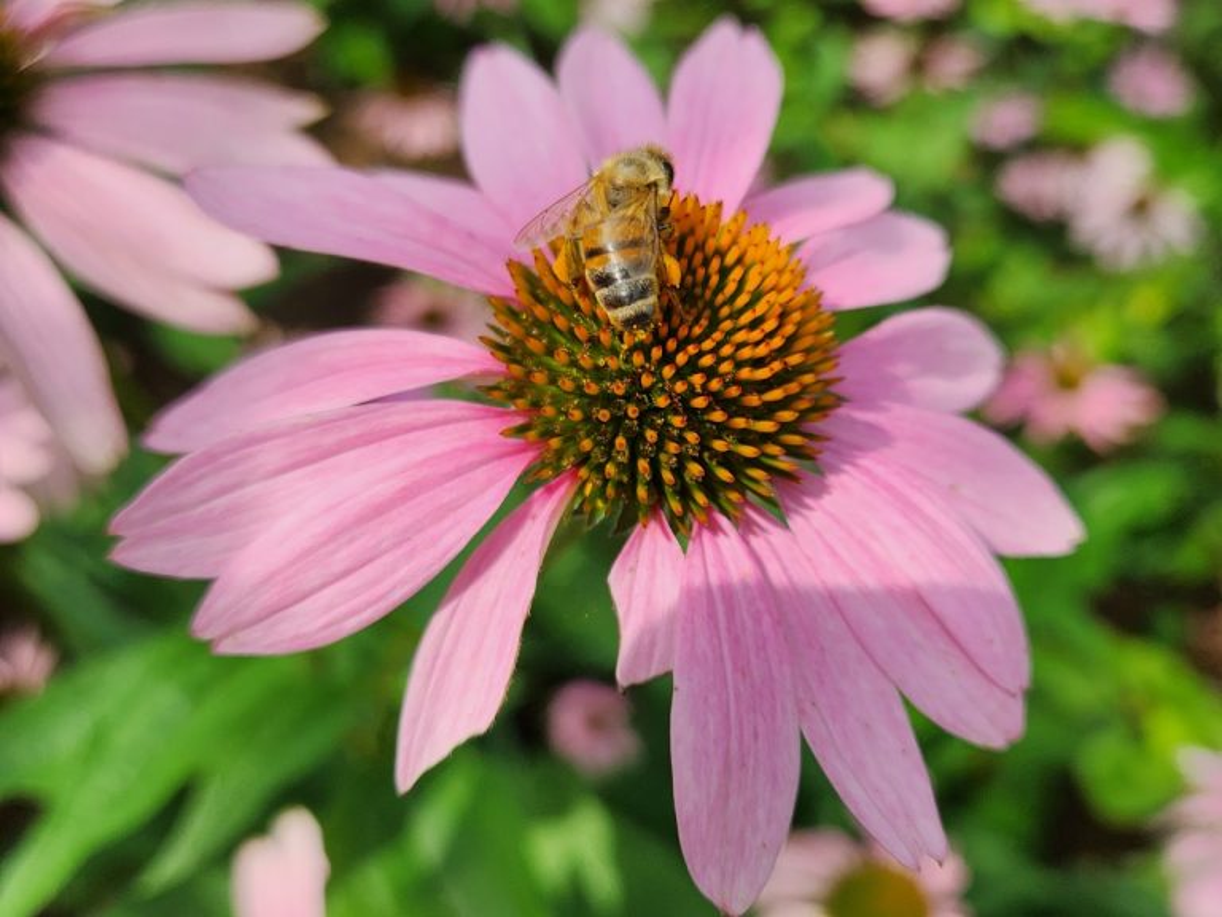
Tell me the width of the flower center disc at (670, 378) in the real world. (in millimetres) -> Close to 28 millimeters.
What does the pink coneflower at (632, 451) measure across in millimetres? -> About 72 millimeters across.
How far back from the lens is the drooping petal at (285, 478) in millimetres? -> 102 millimeters or so.
